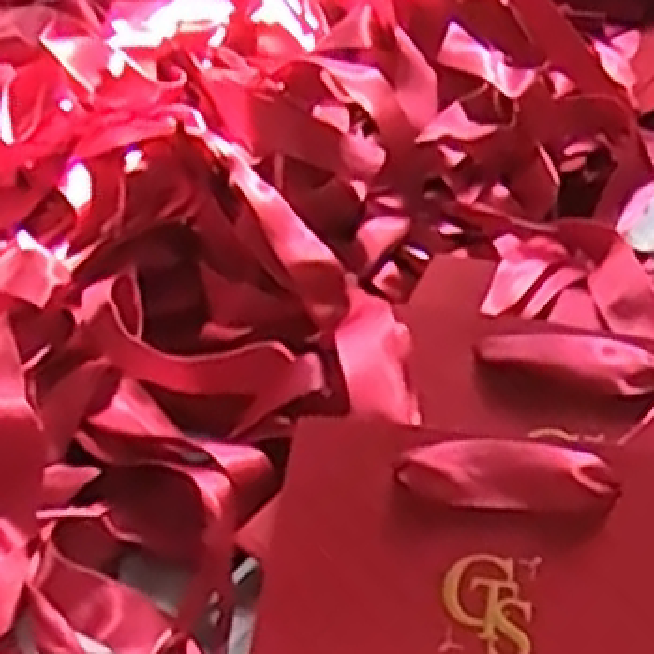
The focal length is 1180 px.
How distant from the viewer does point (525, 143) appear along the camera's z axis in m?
0.516

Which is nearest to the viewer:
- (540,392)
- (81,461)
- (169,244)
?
(540,392)

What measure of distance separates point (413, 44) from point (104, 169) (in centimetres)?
14.7

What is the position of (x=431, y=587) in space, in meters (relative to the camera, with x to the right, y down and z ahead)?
(0.031, 0.076, 0.342)

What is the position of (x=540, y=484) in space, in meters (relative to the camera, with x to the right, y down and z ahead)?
(0.063, 0.046, 0.342)

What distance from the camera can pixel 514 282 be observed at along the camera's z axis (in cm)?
42.0

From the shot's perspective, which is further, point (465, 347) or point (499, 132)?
point (499, 132)

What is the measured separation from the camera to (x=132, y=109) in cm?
51.0

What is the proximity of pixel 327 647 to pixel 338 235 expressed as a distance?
21.0 centimetres

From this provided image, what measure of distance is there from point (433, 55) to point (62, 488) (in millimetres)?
254

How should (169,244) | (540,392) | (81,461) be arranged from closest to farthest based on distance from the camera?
(540,392) → (81,461) → (169,244)

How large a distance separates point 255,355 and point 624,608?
0.175 metres

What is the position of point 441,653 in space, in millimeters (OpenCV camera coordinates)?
(33, 92, 334)

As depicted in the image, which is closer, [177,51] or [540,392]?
[540,392]

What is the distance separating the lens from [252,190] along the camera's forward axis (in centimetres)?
46.4

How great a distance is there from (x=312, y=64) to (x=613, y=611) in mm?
278

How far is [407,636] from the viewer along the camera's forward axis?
338mm

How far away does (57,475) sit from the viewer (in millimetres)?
429

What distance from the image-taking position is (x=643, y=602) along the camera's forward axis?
32.8cm

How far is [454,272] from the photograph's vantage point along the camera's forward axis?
1.431 ft

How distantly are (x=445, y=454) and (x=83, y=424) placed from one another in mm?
151

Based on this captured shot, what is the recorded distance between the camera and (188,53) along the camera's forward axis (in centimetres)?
53.5
